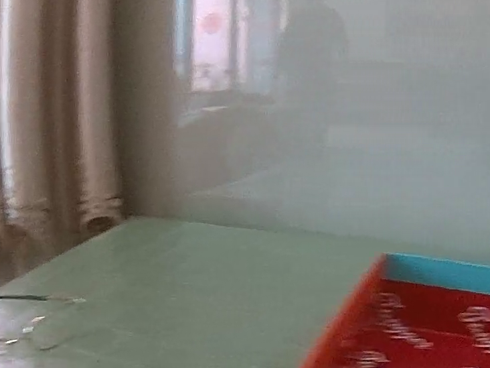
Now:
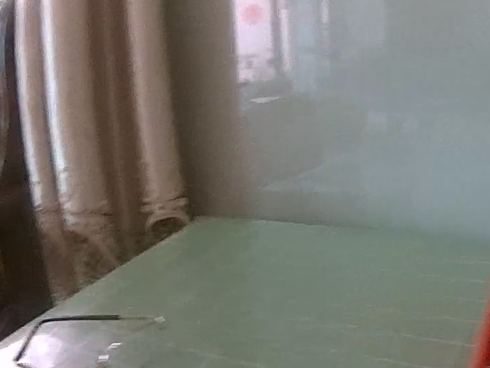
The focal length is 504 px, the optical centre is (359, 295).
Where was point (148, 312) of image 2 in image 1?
[74, 297]
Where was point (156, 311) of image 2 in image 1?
[81, 296]
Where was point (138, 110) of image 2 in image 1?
[81, 113]
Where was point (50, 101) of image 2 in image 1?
[2, 101]
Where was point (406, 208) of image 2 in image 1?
[320, 214]
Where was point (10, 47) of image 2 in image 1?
out of view
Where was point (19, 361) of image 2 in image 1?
out of view
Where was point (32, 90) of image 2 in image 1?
out of view
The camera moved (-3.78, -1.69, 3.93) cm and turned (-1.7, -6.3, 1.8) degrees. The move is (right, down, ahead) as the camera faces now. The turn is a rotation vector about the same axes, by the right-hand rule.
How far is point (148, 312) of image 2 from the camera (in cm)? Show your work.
Same point in image 1: (74, 297)
Lens distortion: too large to triangulate
Estimated depth: about 38.2 cm
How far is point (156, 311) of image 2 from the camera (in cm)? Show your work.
Same point in image 1: (81, 296)
Lens distortion: too large to triangulate
Estimated depth: about 38.5 cm
